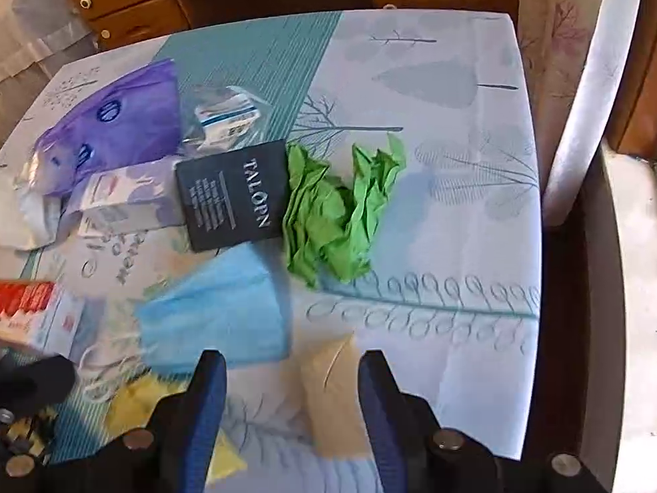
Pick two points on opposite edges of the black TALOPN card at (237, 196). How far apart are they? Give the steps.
Real size: about 5.7 cm
Edge pixels: (228, 151), (246, 241)
Size in the image = sqrt((246 - 228)^2 + (241 - 151)^2) = 92 px
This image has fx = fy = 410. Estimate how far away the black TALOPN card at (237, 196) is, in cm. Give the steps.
Distance = focal length * real size / size in the image = 410 * 5.7 / 92 = 25.4 cm
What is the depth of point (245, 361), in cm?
22.5
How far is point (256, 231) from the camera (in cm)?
24.4
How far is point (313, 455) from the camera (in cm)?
19.1
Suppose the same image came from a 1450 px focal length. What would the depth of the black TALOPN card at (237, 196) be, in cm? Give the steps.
Distance = focal length * real size / size in the image = 1450 * 5.7 / 92 = 89.8 cm
